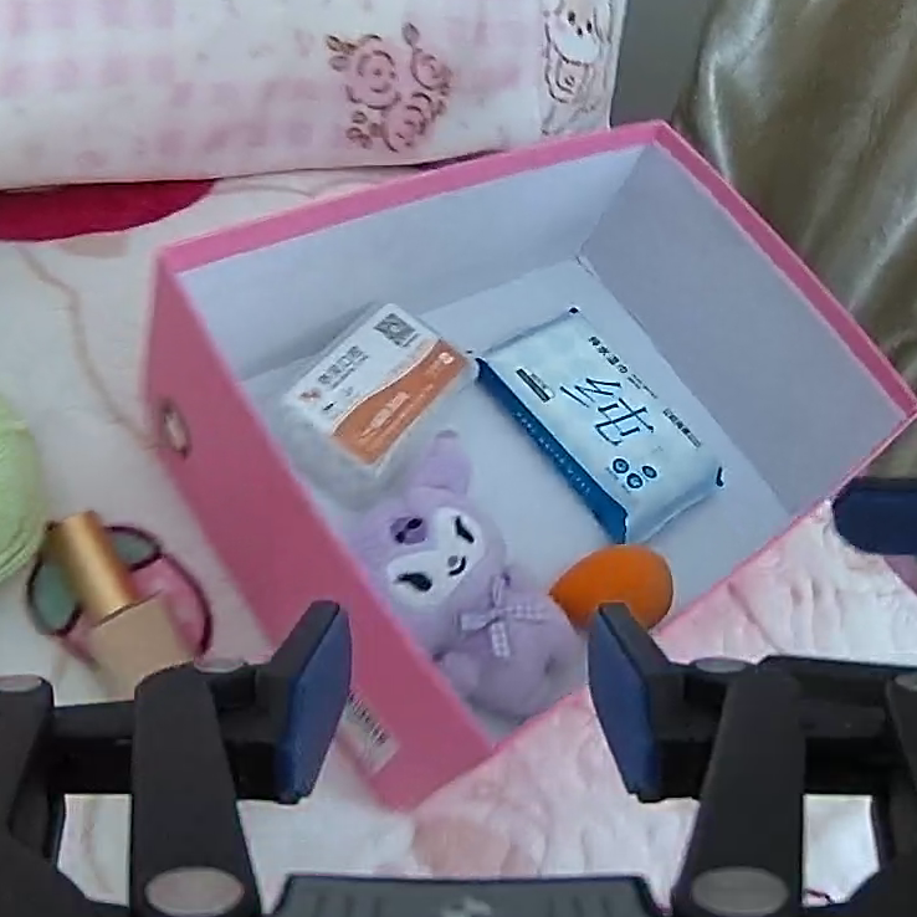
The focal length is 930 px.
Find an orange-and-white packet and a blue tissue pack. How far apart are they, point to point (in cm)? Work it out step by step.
Orange-and-white packet: at (373, 400), depth ≈ 39.9 cm
Blue tissue pack: at (603, 425), depth ≈ 44.6 cm
Gap in the image plane ≈ 10.7 cm
Depth gap = 44.6 − 39.9 = 4.7 cm
Distance = √(gap in the image plane² + depth gap²) = √(10.7² + 4.7²) = 11.7 cm
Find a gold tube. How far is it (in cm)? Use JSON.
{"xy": [106, 587], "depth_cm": 32.9}
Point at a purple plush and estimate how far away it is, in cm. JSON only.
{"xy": [454, 574], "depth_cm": 35.8}
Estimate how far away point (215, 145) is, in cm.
45.2
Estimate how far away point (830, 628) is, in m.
0.45
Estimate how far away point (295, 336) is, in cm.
41.4
